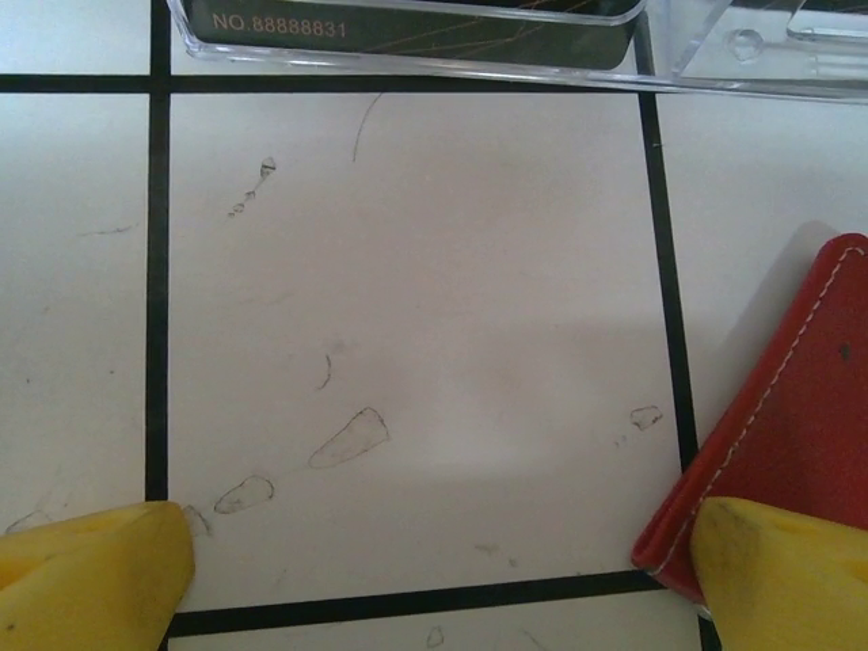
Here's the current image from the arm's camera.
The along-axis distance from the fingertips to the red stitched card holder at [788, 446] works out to 1.0 cm.
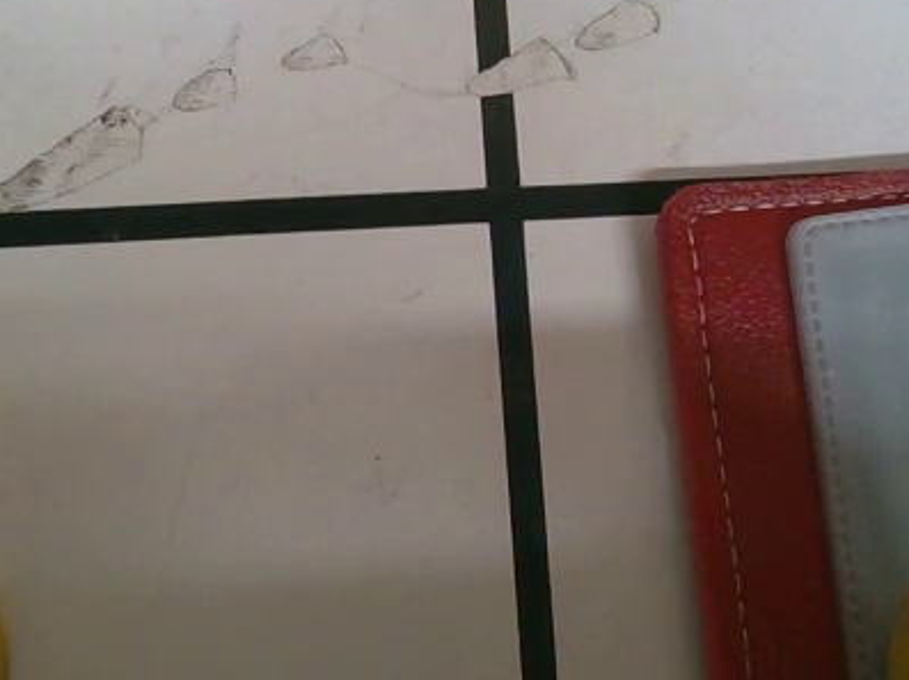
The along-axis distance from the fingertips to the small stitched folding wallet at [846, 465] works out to 1.3 cm.
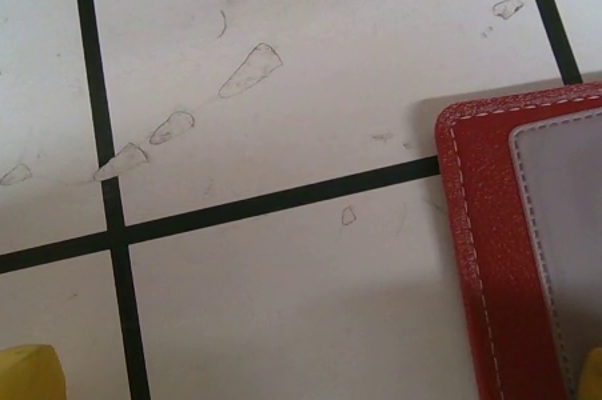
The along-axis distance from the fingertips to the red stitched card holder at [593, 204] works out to 1.8 cm.
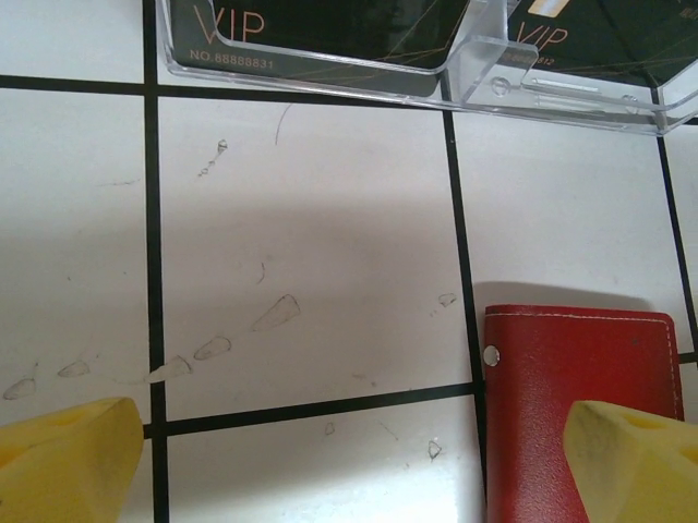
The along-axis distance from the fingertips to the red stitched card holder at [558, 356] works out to 4.1 cm.
